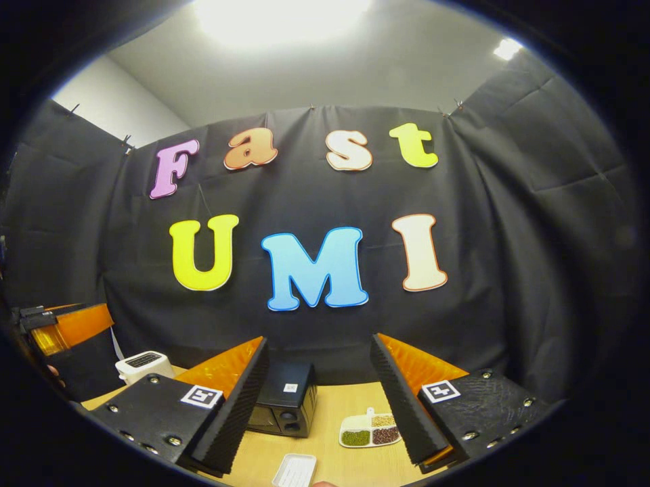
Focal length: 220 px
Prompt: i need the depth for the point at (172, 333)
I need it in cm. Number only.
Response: 63.0

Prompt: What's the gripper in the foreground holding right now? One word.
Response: Nothing

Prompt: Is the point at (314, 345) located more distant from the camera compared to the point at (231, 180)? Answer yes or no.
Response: No.

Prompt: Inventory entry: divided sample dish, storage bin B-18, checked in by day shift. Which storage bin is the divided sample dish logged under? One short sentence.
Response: The divided sample dish is logged under bin B-18.

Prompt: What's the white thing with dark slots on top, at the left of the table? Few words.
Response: A white toaster

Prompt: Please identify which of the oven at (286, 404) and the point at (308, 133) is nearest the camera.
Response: oven at (286, 404)

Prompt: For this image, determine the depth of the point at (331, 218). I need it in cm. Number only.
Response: 72.7

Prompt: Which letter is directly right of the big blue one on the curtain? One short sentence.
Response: The letter I is to the right of the blue M.

